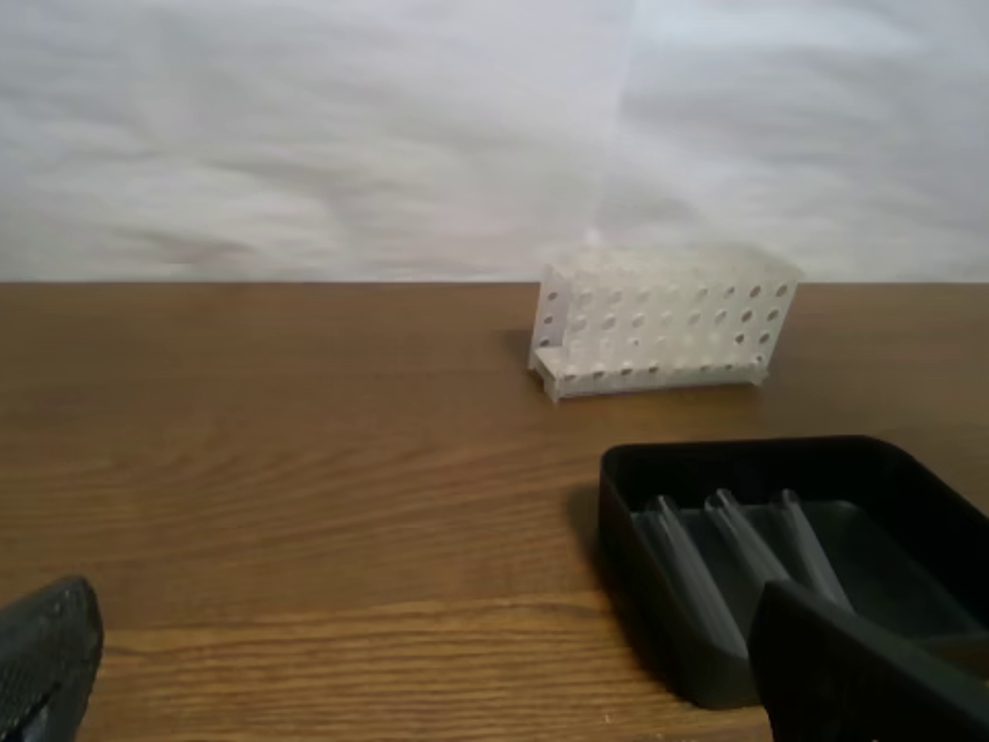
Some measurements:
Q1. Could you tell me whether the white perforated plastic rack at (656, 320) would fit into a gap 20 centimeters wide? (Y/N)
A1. Y.

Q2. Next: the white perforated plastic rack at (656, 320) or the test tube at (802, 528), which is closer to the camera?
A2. The test tube.

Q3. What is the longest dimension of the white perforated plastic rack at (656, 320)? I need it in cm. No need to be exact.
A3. About 19 centimeters.

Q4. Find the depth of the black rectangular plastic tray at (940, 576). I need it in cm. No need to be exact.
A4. About 34 centimeters.

